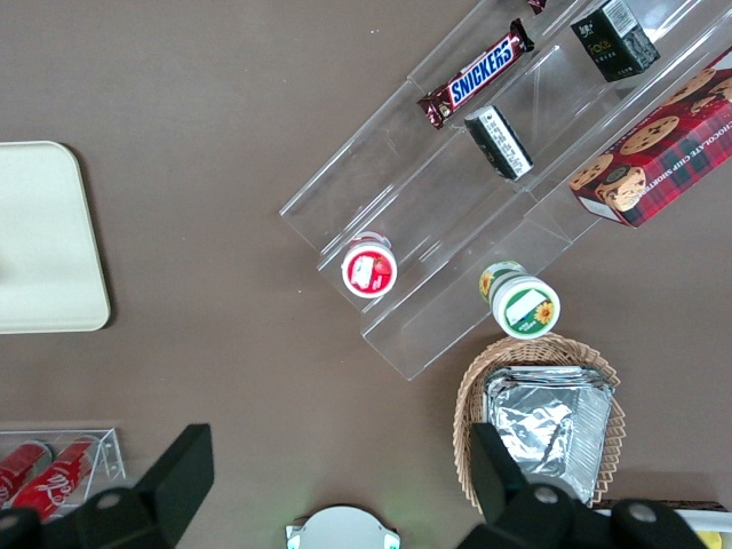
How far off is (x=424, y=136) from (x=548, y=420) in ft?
1.282

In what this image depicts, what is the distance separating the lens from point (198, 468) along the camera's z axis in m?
0.130

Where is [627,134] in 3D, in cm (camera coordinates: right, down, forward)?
(24.7, -13.3, 44.4)

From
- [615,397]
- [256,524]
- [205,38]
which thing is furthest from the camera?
[256,524]

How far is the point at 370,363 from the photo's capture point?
2.081 feet

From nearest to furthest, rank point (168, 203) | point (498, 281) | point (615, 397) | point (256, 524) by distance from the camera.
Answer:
point (498, 281) → point (168, 203) → point (615, 397) → point (256, 524)

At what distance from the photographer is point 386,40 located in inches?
20.60

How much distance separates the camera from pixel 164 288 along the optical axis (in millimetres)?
607

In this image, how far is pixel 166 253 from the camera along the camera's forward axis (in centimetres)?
59.4

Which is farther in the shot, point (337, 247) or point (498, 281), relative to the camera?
point (337, 247)

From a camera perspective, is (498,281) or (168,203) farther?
(168,203)

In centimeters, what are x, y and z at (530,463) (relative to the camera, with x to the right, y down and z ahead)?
(21.4, 26.3, 62.2)

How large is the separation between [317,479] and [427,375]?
23.8 centimetres

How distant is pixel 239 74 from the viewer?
53.2cm

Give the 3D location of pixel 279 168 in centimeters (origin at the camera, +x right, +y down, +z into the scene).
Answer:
(-11.6, -12.7, 56.3)

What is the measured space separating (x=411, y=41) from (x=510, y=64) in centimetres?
12.2

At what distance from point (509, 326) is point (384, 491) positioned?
1.427 ft

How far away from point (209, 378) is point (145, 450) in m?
0.171

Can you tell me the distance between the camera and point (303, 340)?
0.626 metres

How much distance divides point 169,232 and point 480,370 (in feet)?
1.447

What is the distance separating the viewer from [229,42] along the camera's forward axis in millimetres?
522

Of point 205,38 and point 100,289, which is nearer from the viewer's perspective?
point 205,38

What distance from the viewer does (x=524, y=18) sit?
496 millimetres
